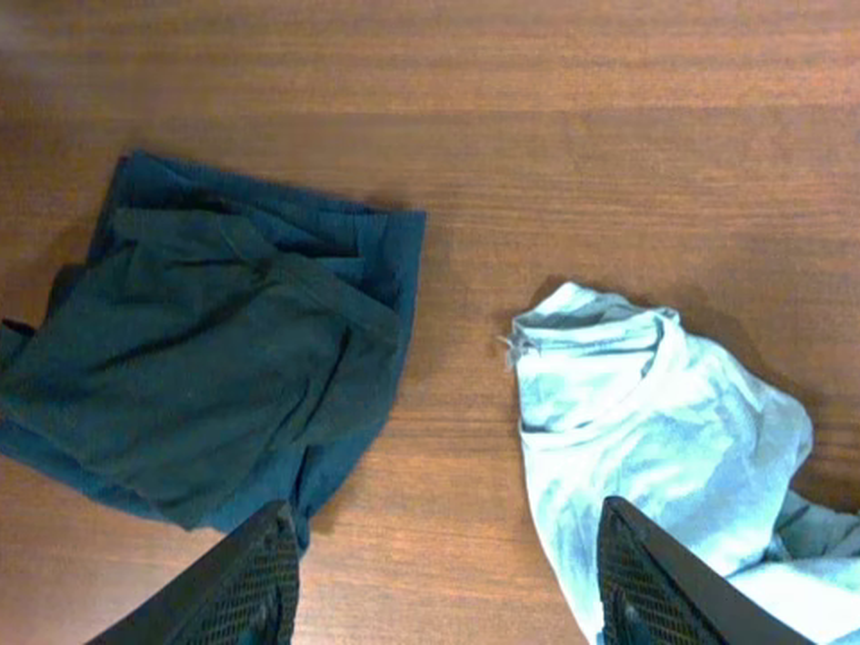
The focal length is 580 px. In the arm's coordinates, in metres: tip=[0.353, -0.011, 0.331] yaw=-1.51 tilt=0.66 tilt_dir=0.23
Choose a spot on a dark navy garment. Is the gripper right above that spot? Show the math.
Dark navy garment: at (199, 359)
Going straight down, the gripper lands at: (508, 459)
Error right in the image ≈ -0.196 m
Error up in the image ≈ 0.064 m
Image right, in the arm's axes = (cos(yaw), sin(yaw)) = (cos(-1.51), sin(-1.51)) = (0.061, -0.998)
Image up, in the arm's axes = (-sin(yaw), cos(yaw)) = (0.998, 0.061)
Move = error right × image right + error up × image up = -0.196 × (0.061, -0.998) + 0.064 × (0.998, 0.061) = (0.052, 0.200) m
Goal = tip + move = (0.353, -0.011) + (0.052, 0.200) = (0.405, 0.189) m
Length of the move = √(0.052² + 0.200²) = 0.207 m
Lined up (within 0.02 m)? 0.207 ≥ 0.02, so no
